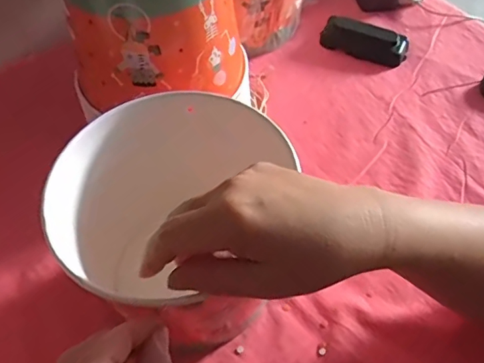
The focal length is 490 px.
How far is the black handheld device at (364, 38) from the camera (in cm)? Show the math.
Edge pixels: (322, 29), (407, 54)
Actual size: about 11.0 cm
Apparent size = sqrt((407 - 322)^2 + (54 - 29)^2) = 89 px
Depth = focal length * actual size / apparent size = 490 * 11.0 / 89 = 60.6 cm
